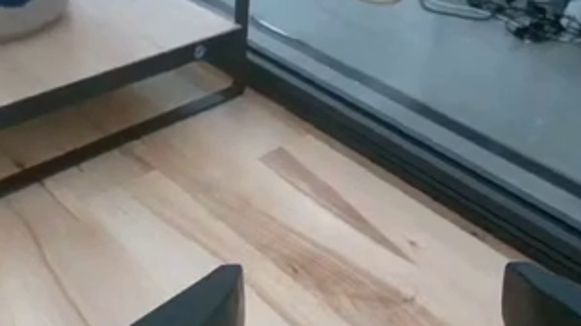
| the point at (250, 208) range from camera (millimeters) | 299 |
| the point at (546, 106) depth from viewpoint (millimeters) | 2231 |
| the point at (337, 99) distance from viewpoint (millimeters) | 361 |
| measured distance the point at (250, 208) to the point at (522, 197) (millimeters) | 136 |
| nearer the camera, the point at (402, 0) or the point at (482, 60) | point at (482, 60) |
| greater camera distance (the point at (522, 197), the point at (369, 308)) | point at (522, 197) |
